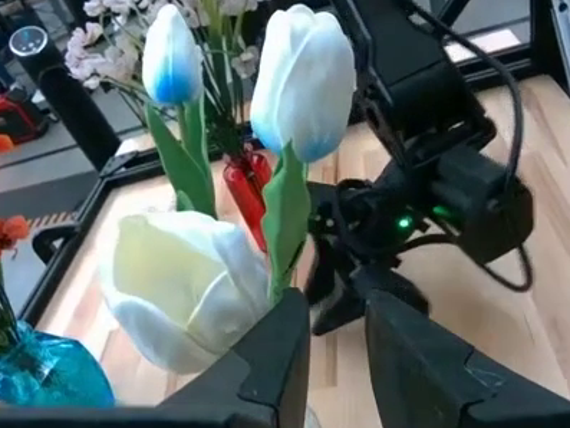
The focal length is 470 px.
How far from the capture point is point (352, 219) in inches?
15.44

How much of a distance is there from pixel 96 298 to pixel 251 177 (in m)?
0.273

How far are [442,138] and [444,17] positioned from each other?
320 mm

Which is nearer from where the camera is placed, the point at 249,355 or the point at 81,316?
the point at 249,355

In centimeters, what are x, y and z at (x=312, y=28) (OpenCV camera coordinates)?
(0.8, -5.4, 13.6)

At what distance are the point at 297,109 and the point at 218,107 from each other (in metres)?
0.335

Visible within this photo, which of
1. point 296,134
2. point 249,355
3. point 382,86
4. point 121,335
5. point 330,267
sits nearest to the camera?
point 249,355

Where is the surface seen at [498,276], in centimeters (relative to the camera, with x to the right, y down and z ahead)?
(19.9, 5.8, 42.5)

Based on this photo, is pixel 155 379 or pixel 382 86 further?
pixel 155 379

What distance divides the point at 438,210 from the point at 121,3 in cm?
31.5

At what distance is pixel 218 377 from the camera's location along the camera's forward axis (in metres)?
0.065

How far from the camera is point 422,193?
1.251ft

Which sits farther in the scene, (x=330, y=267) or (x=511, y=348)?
(x=330, y=267)

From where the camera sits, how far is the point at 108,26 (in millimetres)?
404

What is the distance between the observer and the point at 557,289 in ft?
1.299

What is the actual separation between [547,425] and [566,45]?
66.7 centimetres

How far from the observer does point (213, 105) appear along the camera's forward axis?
459 mm

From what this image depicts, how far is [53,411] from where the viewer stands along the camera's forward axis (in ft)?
0.116

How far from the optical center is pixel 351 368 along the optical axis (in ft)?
1.333

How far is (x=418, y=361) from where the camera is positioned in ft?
0.229

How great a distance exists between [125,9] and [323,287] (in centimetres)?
30.3

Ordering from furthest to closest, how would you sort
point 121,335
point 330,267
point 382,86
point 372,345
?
point 121,335, point 330,267, point 382,86, point 372,345

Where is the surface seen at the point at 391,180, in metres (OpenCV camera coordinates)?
(0.090, -0.029, 0.395)
